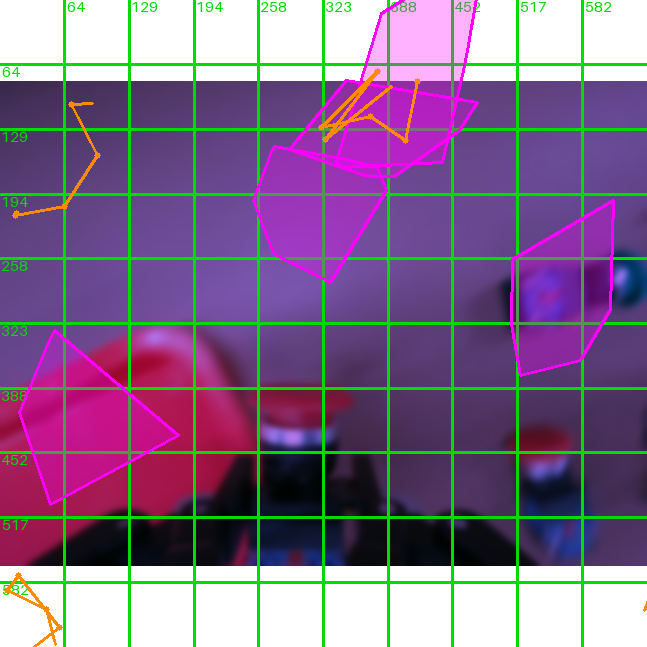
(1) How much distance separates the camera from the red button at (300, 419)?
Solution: 14.0 centimetres
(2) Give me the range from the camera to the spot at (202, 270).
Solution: 25.5 centimetres
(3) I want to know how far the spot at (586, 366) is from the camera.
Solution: 27.4 centimetres
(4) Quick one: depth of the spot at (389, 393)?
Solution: 26.5 centimetres
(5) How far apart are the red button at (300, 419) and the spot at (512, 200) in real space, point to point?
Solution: 22.1 centimetres
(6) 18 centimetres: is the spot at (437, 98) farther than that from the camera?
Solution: yep
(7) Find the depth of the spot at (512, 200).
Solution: 26.6 centimetres
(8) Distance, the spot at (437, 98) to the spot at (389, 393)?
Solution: 20.2 centimetres
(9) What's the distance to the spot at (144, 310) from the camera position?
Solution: 25.4 centimetres
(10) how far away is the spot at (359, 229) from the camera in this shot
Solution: 26.0 centimetres
